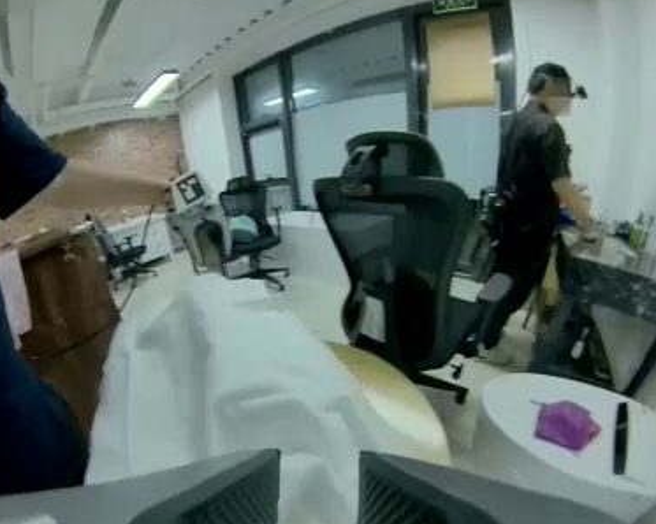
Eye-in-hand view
For this image, determine the depth of the surface at (560, 315). (in m) Format: JSON -> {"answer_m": 0.79}
Does the gap between the lens and the surface at (123, 262) exceed 1.8 meters? Format: JSON -> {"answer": true}
distance camera the surface at (502, 104)
(in m) Format: JSON -> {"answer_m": 1.95}
